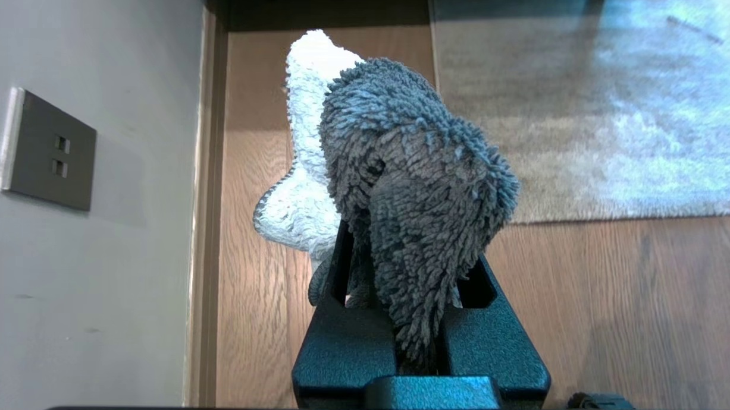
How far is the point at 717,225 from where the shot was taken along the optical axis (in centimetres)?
67.1

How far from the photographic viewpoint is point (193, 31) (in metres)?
0.636

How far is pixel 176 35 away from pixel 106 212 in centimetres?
31.1

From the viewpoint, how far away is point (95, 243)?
38.6 cm

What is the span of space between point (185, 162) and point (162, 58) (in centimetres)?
14.8

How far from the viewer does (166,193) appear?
20.89 inches

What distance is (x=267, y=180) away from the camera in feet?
2.295

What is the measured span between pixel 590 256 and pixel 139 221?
0.691 m

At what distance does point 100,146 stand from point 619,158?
30.86 inches

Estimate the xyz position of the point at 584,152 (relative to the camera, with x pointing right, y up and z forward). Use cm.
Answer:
(39.2, 9.4, 69.5)

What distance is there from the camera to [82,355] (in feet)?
1.193

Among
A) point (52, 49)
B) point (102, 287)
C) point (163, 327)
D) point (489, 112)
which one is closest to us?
point (52, 49)

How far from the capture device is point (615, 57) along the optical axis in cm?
73.4

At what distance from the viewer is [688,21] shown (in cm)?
75.1

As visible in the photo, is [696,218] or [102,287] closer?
[102,287]

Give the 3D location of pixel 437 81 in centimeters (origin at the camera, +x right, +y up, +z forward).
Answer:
(13.4, 23.0, 72.8)

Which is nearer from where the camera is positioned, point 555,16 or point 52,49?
point 52,49

